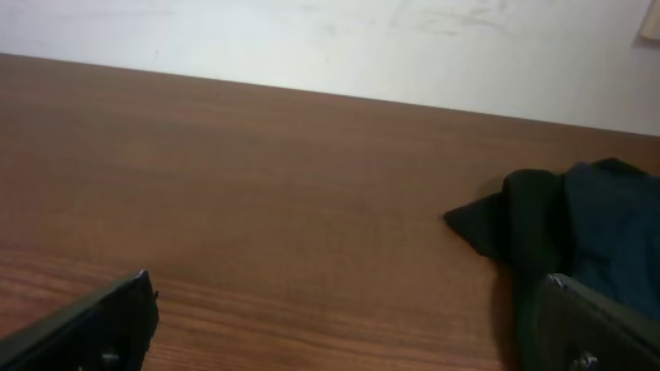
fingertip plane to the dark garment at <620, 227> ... 18cm.
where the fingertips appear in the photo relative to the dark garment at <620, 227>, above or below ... Below.
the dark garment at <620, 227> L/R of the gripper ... Right.
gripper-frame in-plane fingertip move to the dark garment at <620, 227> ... Right by 21cm / down by 11cm.
